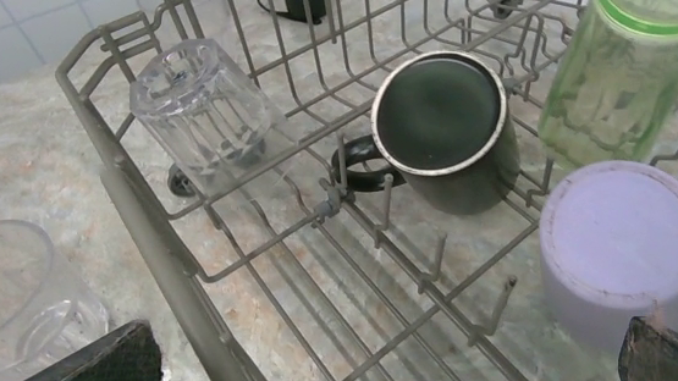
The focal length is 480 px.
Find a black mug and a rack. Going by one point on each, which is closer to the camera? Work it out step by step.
Black mug: at (442, 133), depth ~ 27.6 cm
Rack: at (364, 329), depth ~ 32.5 cm
Compare the depths: 27.6 < 32.5
Closer to the camera: black mug
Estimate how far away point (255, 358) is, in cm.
31.6
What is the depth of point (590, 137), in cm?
32.2
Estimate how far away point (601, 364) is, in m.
0.302
